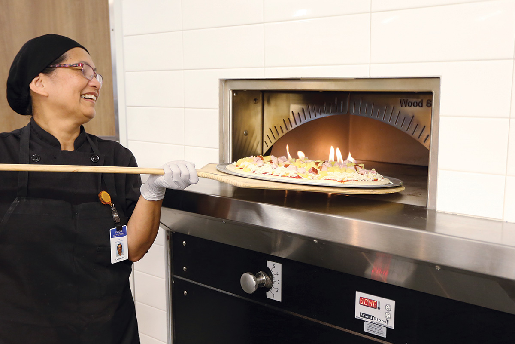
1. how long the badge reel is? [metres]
0.16
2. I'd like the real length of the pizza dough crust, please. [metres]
0.36
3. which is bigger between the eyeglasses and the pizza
pizza
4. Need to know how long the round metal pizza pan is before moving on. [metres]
0.41
